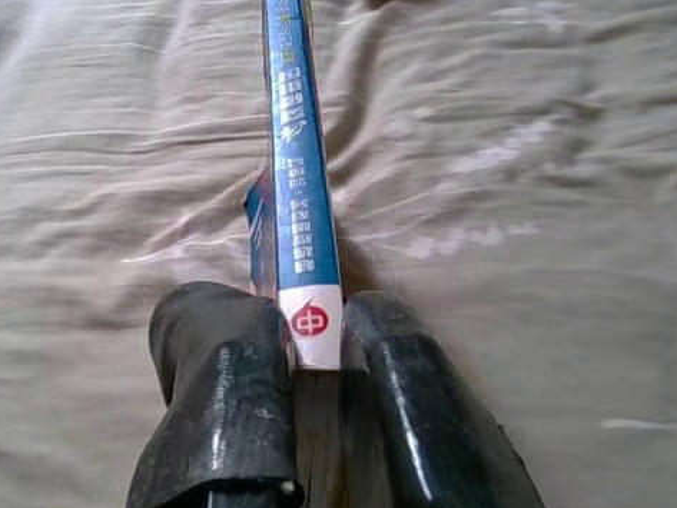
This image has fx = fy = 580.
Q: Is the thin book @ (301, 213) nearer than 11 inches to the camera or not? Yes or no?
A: Yes.
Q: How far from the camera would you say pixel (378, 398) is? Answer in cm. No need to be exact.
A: 7 centimeters.
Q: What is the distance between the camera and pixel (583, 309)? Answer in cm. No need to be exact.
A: 27 centimeters.
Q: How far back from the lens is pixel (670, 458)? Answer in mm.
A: 218 millimeters.
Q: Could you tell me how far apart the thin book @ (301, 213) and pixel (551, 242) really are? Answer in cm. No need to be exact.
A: 21 centimeters.
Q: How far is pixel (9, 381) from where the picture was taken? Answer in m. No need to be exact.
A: 0.28 meters.
